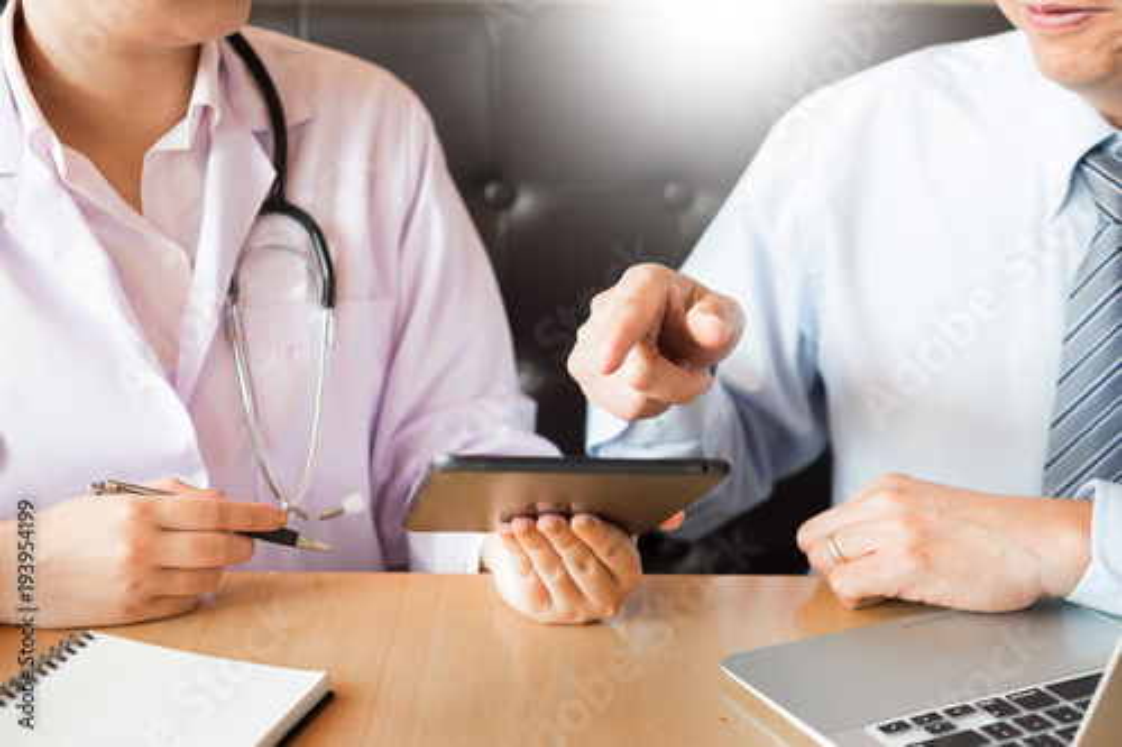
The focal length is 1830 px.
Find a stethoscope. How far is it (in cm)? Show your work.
Location: (326, 306)
Edge pixels: (236, 32), (304, 517)
Size in pixels = √((304 - 236)² + (517 - 32)²) = 490 px
True size ≈ 35.6 cm
Depth = focal length × true size / size in pixels = 1830 × 35.6 / 490 = 133.0 cm
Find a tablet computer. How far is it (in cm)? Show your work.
Location: (555, 490)
Edge pixels: (409, 501), (728, 474)
Size in pixels = √((728 - 409)² + (501 - 474)²) = 320 px
True size ≈ 18.1 cm
Depth = focal length × true size / size in pixels = 1830 × 18.1 / 320 = 103.5 cm
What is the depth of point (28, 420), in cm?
123.1
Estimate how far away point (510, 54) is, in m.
1.548
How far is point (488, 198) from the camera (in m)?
1.596
